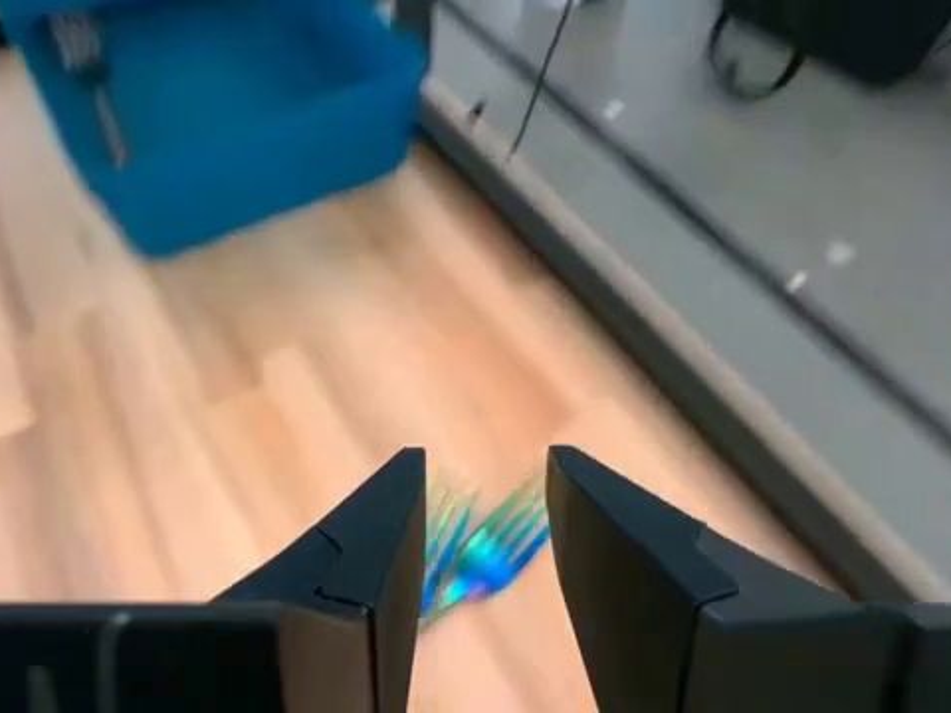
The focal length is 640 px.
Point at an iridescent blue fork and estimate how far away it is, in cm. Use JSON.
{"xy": [498, 553], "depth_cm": 26.1}
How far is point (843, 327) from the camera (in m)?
1.44
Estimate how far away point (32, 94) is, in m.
0.42
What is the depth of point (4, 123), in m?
0.40
